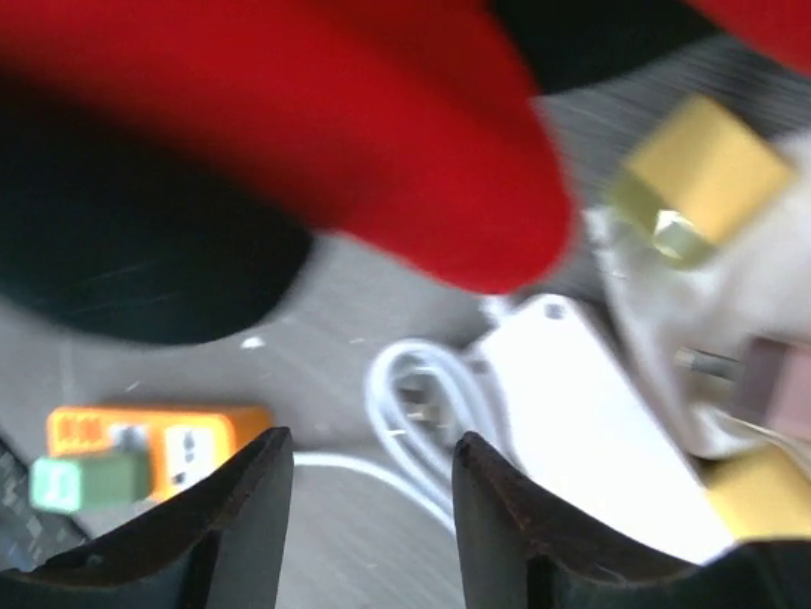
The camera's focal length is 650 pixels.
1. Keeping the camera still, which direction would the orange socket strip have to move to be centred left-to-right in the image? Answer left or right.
right
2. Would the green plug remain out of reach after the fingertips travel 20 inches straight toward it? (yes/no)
no
